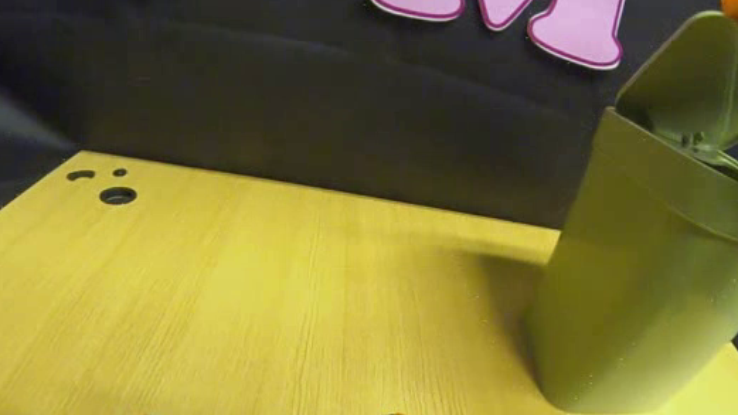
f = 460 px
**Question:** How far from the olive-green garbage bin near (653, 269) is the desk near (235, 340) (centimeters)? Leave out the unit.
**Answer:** 37.0

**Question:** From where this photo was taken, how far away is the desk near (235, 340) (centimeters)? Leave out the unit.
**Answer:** 38.9

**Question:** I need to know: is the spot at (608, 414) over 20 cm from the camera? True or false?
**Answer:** True.

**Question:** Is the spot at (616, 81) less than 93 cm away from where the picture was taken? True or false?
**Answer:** True.

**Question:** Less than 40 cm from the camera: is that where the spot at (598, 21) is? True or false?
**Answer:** False.

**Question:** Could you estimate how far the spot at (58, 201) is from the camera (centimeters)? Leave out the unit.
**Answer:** 51.8

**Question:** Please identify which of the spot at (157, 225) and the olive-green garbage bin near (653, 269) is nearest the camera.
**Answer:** olive-green garbage bin near (653, 269)

